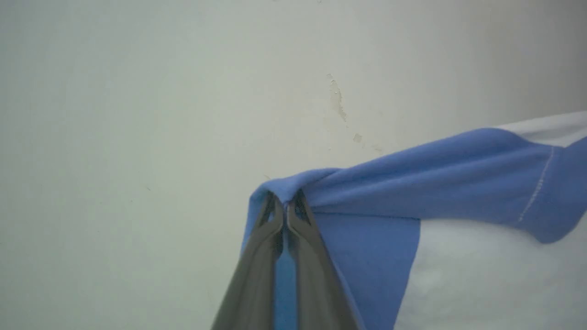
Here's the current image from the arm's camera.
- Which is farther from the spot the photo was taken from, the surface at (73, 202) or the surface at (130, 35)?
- The surface at (130, 35).
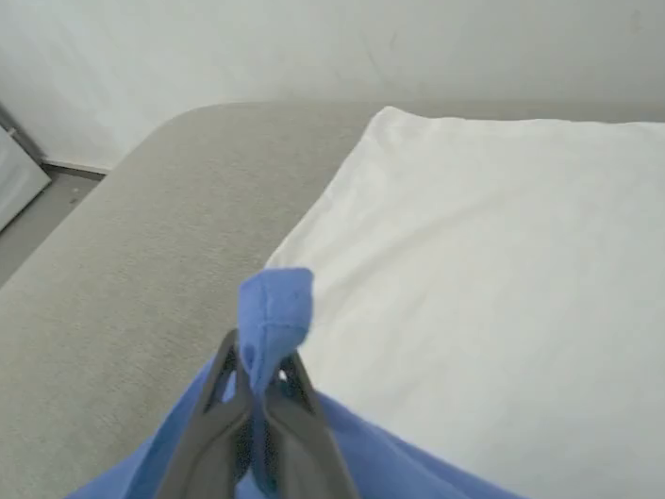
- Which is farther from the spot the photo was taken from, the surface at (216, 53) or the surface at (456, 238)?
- The surface at (216, 53).
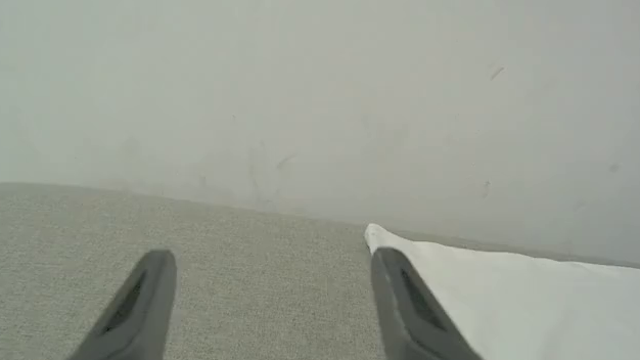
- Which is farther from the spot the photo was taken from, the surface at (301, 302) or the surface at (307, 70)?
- The surface at (307, 70).
